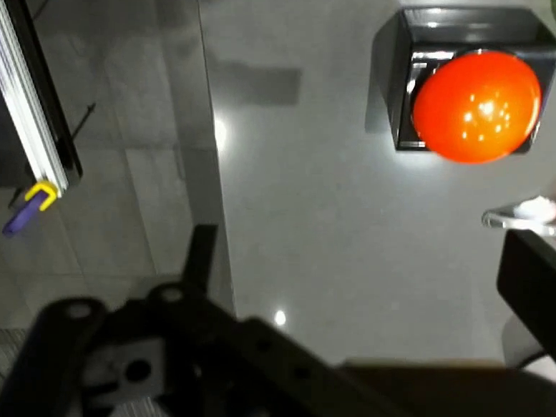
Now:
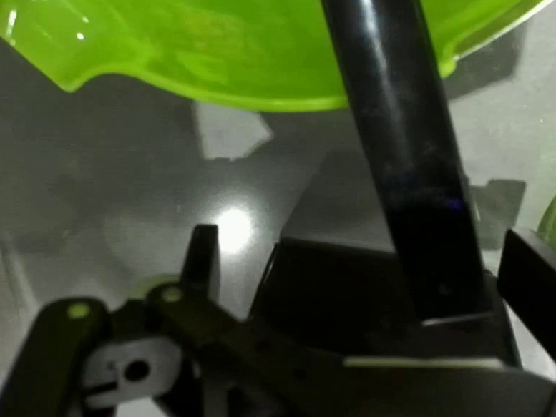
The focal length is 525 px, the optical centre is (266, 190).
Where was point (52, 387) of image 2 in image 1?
on the gripper
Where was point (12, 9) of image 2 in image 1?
out of view
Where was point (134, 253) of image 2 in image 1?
[301, 40]
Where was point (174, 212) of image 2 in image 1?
[332, 4]
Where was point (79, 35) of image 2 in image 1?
out of view
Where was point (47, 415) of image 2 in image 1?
on the gripper
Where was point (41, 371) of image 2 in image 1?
on the gripper
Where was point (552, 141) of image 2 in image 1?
out of view
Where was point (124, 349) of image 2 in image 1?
on the gripper
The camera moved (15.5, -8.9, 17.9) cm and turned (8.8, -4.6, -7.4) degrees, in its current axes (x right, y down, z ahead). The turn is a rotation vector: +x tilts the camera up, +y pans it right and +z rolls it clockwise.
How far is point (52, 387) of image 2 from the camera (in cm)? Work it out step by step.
Same point in image 1: it moves with the camera, so can't triangulate
Depth ≈ 8.6 cm
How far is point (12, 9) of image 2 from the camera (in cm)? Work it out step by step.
Same point in image 1: out of view, so can't triangulate
Depth ≈ 15.0 cm
